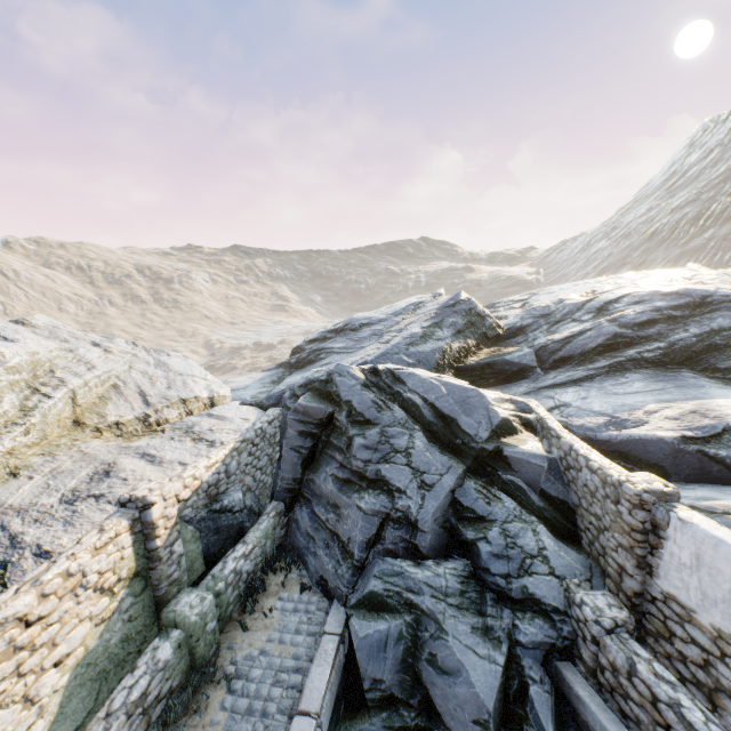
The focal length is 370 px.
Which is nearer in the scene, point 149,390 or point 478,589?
point 478,589

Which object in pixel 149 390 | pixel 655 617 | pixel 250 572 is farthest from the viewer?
pixel 149 390

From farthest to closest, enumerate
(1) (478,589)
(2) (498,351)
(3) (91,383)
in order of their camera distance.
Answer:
(2) (498,351)
(3) (91,383)
(1) (478,589)

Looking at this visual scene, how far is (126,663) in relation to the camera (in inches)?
245

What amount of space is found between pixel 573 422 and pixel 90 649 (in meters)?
12.0

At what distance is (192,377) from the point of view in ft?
52.5

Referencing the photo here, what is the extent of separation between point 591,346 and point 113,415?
57.4ft

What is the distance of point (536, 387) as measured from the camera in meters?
13.6

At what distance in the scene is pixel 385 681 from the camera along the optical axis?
21.0 feet

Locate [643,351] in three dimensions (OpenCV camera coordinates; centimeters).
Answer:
(1027, -53, 1350)

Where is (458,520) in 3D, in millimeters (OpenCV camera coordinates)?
(2020, 3358, 7930)

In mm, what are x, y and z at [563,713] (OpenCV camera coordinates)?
(3431, 6022, 6328)

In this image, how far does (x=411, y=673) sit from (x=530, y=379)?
427 inches

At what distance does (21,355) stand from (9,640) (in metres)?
10.6

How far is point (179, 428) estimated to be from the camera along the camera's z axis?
40.0 ft

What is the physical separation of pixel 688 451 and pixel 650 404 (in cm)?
211

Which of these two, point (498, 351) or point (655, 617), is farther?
point (498, 351)

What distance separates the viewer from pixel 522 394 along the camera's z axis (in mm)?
13500

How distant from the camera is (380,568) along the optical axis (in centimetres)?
742

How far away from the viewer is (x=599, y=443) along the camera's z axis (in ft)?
33.0

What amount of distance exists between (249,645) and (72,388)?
32.6ft

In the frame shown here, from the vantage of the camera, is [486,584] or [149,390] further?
[149,390]

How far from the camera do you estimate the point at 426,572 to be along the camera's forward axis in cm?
700
